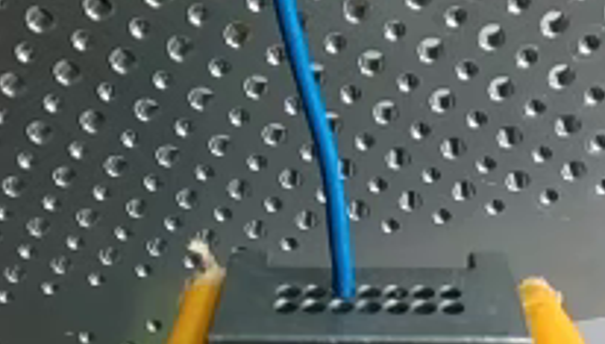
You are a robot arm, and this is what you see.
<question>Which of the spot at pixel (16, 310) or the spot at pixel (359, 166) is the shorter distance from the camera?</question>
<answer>The spot at pixel (359, 166).</answer>
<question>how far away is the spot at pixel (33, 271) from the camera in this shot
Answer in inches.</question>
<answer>14.1 inches.</answer>
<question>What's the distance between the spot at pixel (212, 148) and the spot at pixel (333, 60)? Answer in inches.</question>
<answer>2.3 inches.</answer>
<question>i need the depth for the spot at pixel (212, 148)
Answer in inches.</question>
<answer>12.6 inches.</answer>
